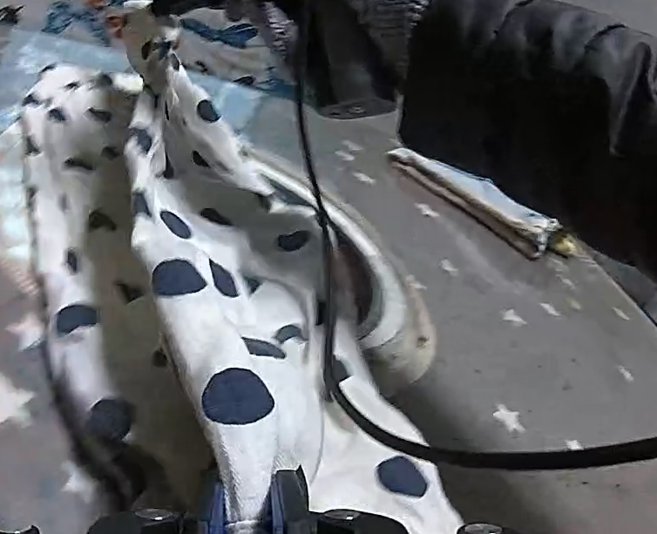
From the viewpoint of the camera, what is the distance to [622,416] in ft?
1.57

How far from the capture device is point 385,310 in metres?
0.43

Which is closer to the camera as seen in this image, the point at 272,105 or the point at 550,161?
the point at 550,161

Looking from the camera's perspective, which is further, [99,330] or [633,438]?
[633,438]

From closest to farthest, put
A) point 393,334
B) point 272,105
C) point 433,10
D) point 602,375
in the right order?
point 433,10, point 393,334, point 602,375, point 272,105

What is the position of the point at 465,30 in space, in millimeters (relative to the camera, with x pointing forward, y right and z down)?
(292, 67, -114)

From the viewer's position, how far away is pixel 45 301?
0.27 m

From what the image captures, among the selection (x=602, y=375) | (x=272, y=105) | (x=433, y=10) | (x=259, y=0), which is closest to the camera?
(x=433, y=10)

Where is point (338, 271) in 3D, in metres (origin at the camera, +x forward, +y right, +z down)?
(0.440, 0.007, 0.003)

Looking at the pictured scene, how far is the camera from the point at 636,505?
37.7cm

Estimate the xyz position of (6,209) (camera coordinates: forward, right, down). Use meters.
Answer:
(0.320, -0.173, -0.034)

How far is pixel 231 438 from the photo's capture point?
170 mm

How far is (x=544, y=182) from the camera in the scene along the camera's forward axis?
29.2 cm

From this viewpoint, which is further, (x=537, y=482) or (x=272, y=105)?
(x=272, y=105)

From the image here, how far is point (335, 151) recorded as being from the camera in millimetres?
678

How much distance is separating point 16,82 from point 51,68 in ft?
0.10

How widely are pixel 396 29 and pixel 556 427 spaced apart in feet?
0.89

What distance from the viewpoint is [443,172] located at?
2.379 feet

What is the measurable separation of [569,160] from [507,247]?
412mm

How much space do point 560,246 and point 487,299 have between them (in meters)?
0.30

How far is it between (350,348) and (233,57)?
70.50 inches

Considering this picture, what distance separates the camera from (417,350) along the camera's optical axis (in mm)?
401

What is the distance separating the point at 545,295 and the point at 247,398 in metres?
0.49
